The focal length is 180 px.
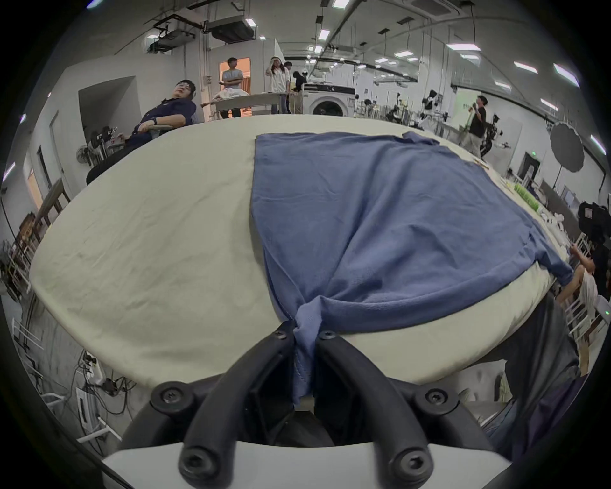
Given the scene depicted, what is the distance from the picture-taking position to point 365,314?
102 mm

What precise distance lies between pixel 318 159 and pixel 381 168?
10.5 cm

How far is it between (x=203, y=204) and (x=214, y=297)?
0.125m

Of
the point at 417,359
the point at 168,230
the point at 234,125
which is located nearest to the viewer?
the point at 417,359

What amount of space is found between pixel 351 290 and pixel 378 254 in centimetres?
4.3

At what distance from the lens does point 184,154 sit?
344 millimetres

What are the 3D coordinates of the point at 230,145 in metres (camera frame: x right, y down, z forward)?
(-0.178, -0.236, 0.362)

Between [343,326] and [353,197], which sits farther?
[353,197]

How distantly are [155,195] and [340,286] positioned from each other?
11.21 inches

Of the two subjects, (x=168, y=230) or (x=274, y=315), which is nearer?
(x=274, y=315)

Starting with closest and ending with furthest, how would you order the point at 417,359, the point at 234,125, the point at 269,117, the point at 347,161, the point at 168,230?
the point at 417,359, the point at 168,230, the point at 347,161, the point at 234,125, the point at 269,117

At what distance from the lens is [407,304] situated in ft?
0.335

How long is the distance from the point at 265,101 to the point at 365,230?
7.047 ft

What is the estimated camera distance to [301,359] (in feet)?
0.276

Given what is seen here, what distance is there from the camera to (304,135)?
38.3 centimetres

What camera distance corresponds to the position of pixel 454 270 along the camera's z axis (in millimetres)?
124

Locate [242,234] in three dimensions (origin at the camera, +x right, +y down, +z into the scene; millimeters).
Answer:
(-57, -9, 156)

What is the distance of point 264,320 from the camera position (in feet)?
0.355

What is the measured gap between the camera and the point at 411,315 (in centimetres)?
10.4

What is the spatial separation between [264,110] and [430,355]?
285.50 inches

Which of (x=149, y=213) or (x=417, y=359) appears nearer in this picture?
(x=417, y=359)

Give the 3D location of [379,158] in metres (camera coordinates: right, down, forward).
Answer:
(0.138, -0.163, 0.297)

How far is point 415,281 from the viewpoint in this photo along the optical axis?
0.395ft
